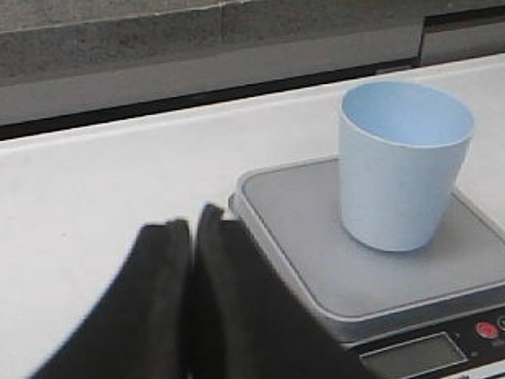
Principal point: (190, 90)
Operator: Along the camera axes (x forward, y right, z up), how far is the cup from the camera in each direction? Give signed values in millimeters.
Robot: (490, 133, -25)
